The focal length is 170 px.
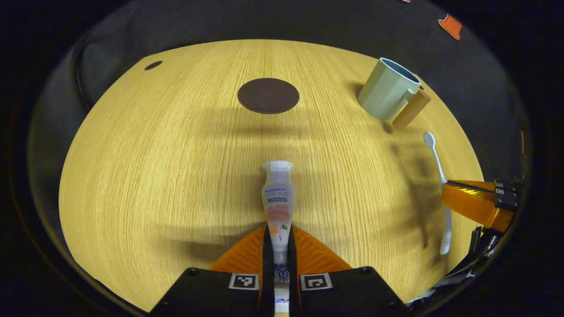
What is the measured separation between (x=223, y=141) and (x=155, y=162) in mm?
118

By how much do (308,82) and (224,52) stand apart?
0.350 meters

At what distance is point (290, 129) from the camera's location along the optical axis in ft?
0.853

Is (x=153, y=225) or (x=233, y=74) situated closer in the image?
(x=153, y=225)

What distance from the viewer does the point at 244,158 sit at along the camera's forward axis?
0.736ft

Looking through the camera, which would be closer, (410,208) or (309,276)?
(309,276)

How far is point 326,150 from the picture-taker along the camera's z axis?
9.68 inches

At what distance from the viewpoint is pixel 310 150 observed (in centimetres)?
24.3

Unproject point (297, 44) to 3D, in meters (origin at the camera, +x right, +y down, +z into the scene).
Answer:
(0.067, -0.539, 0.537)

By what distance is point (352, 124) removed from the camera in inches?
11.25

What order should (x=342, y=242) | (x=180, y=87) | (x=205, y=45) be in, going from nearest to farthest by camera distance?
(x=342, y=242) → (x=180, y=87) → (x=205, y=45)

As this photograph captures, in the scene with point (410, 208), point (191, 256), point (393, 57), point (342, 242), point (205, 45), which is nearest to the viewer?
point (191, 256)

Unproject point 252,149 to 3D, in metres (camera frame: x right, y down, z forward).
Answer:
(-0.042, -0.015, 0.233)

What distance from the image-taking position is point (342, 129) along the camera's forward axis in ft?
0.900

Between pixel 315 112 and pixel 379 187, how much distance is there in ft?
0.606

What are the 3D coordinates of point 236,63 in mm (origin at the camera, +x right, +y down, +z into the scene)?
(-128, -307, 386)

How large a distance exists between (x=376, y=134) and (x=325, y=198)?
18.4cm

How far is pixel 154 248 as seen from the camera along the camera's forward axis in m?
0.140

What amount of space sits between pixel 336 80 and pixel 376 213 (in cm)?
36.0

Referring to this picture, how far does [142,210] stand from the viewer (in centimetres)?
16.3

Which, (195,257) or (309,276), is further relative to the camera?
(195,257)

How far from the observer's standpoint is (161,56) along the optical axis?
0.458m

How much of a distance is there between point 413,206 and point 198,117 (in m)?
0.419
